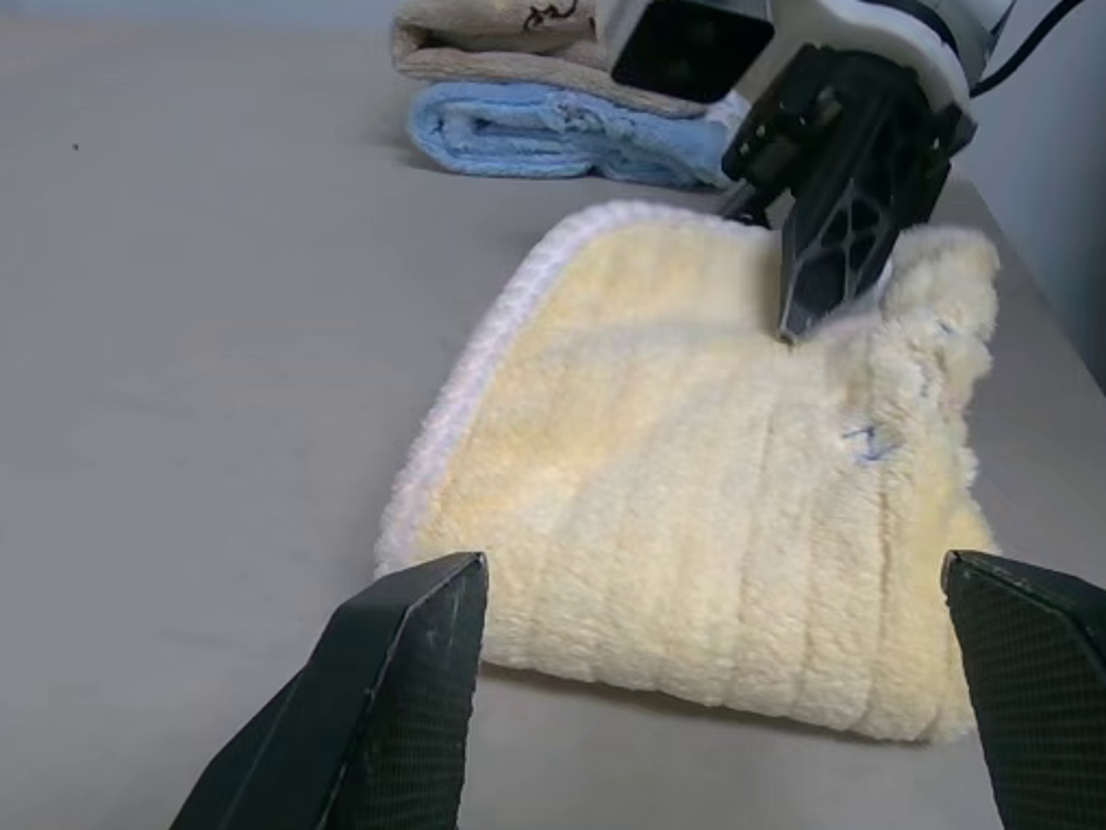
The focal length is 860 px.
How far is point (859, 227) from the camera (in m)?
0.230
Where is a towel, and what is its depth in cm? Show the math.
Position in the image: (713, 509)
Edges: (427, 422), (968, 490)
Apparent size = √((968 - 427)² + (490 - 422)²) = 545 px
Actual size ≈ 11.1 cm
Depth = focal length × actual size / apparent size = 860 × 11.1 / 545 = 17.5 cm
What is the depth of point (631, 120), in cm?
40.4
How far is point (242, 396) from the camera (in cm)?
25.3
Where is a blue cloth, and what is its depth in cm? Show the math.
Position in the image: (483, 129)
Edges: (567, 176), (572, 91)
Apparent size = √((572 - 567)² + (176 - 91)²) = 85 px
Actual size ≈ 3.9 cm
Depth = focal length × actual size / apparent size = 860 × 3.9 / 85 = 39.5 cm
